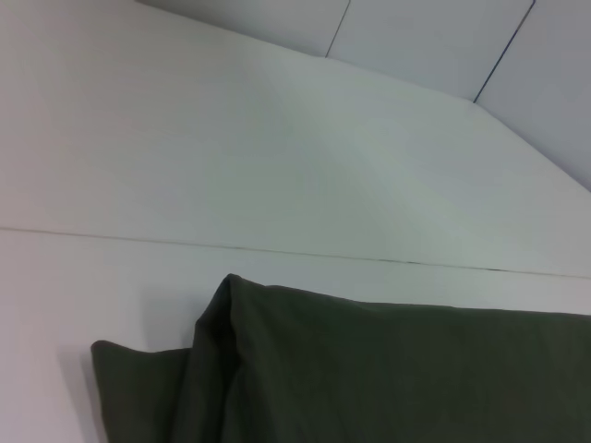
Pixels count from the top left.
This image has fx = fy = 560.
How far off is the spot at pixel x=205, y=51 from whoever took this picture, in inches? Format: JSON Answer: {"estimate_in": 31.1}
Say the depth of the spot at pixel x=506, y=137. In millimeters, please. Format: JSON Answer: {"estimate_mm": 1071}
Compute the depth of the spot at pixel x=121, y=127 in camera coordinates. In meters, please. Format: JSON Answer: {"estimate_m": 0.509}
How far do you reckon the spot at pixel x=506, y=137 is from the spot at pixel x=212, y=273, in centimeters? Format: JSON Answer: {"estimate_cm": 85.0}
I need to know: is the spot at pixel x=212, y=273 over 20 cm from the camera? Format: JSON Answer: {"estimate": true}
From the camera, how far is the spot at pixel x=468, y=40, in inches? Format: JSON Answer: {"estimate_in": 43.7}
